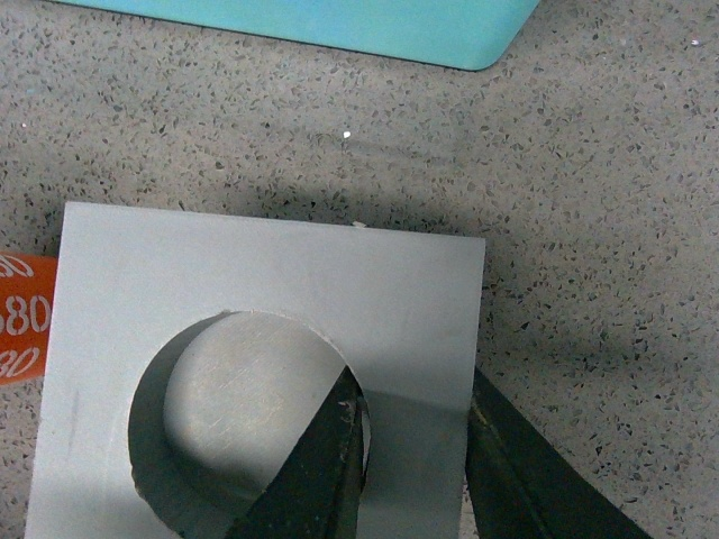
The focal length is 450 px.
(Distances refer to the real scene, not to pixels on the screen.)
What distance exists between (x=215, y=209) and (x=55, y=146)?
0.070m

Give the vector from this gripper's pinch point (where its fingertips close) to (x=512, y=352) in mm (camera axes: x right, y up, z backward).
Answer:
(49, -6, -66)

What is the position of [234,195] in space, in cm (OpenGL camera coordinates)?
(-4.9, 3.1, -17.2)

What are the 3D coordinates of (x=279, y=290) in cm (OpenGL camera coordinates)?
(-1.6, -0.3, -8.9)

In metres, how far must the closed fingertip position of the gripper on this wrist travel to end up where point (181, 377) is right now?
0.048

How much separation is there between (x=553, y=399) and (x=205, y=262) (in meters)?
0.136

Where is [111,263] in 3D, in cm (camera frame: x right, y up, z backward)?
(-5.1, 0.2, -9.1)

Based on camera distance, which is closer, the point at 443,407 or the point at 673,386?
the point at 443,407

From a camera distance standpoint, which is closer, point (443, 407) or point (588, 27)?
point (443, 407)

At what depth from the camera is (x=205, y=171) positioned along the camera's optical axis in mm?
173

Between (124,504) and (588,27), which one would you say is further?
(588,27)

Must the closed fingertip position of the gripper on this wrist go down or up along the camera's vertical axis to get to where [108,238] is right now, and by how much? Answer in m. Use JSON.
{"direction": "up", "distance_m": 0.030}

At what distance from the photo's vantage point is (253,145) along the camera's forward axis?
173mm

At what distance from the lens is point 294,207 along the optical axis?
171 mm

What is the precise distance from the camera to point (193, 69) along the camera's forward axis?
17.4 centimetres

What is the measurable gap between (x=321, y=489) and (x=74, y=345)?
0.063 meters

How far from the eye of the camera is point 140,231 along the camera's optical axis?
0.091 meters

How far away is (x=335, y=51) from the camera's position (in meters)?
0.172

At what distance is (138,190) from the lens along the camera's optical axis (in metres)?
0.174

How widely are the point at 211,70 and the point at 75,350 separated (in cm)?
12.6

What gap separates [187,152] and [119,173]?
0.093 feet

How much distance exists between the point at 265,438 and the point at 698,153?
182mm

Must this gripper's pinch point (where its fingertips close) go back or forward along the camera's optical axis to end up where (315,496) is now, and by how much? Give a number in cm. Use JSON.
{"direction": "back", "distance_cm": 3.8}

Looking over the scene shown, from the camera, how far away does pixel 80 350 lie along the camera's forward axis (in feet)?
0.302

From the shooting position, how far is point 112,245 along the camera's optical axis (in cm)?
9.1
